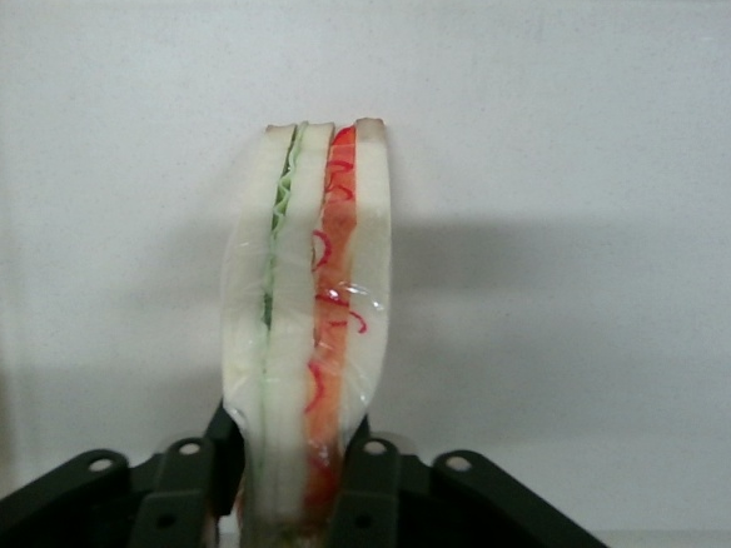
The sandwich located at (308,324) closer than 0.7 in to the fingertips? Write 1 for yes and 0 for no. 0
